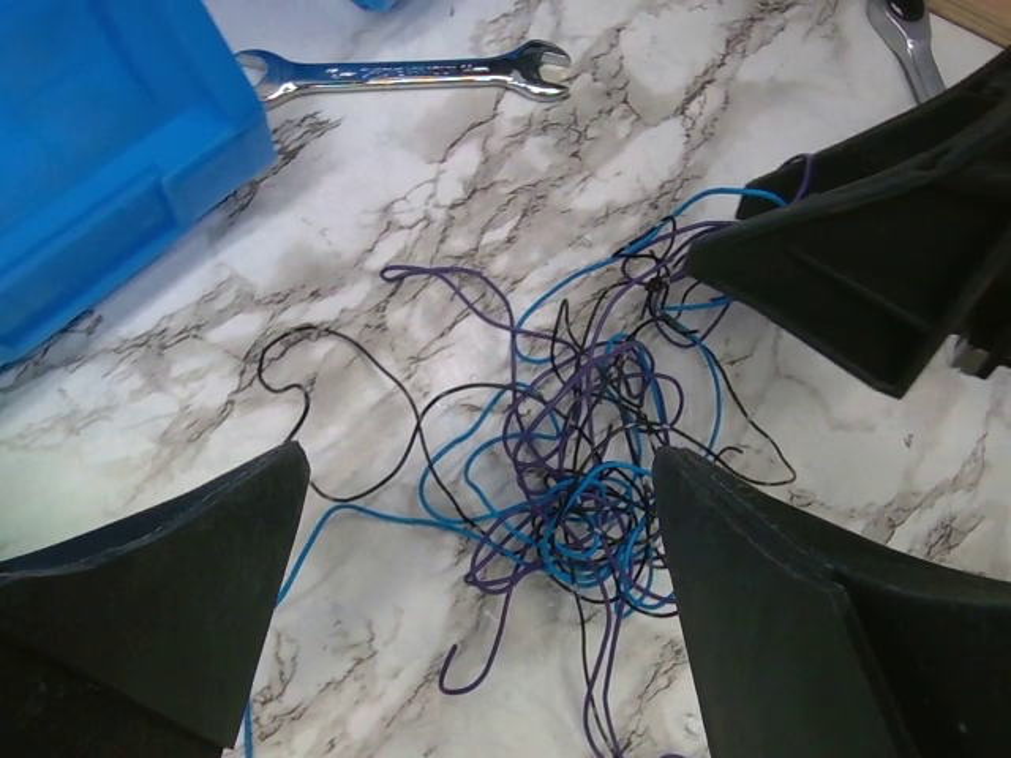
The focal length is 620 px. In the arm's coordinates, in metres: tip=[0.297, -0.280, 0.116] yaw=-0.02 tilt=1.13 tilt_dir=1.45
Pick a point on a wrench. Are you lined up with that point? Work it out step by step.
Wrench: pixel (286, 79)
Going straight down, the gripper lands at: (438, 494)
Gap right in the image ≈ -0.070 m
Gap up in the image ≈ 0.169 m
Image right, in the arm's axes = (cos(yaw), sin(yaw)) = (cos(-0.02), sin(-0.02)) = (1.000, -0.020)
Image up, in the arm's axes = (-sin(yaw), cos(yaw)) = (0.020, 1.000)
Move = gap right × image right + gap up × image up = -0.070 × (1.000, -0.020) + 0.169 × (0.020, 1.000) = (-0.067, 0.170) m
New position = tip + move = (0.297, -0.280) + (-0.067, 0.170) = (0.230, -0.110) m
Length of the move = √((-0.067)² + 0.170²) = 0.183 m
Lined up (within 0.02 m)? 0.183 ≥ 0.02, so no
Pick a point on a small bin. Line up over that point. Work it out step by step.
Small bin: pixel (135, 122)
Going straight down, the gripper lands at: (438, 494)
Gap right in the image ≈ -0.124 m
Gap up in the image ≈ 0.140 m
Image right, in the arm's axes = (cos(yaw), sin(yaw)) = (cos(-0.02), sin(-0.02)) = (1.000, -0.020)
Image up, in the arm's axes = (-sin(yaw), cos(yaw)) = (0.020, 1.000)
Move = gap right × image right + gap up × image up = -0.124 × (1.000, -0.020) + 0.140 × (0.020, 1.000) = (-0.121, 0.142) m
New position = tip + move = (0.297, -0.280) + (-0.121, 0.142) = (0.176, -0.138) m
Length of the move = √((-0.121)² + 0.142²) = 0.187 m
Lined up before the move (within 0.02 m)? 0.187 ≥ 0.02, so no
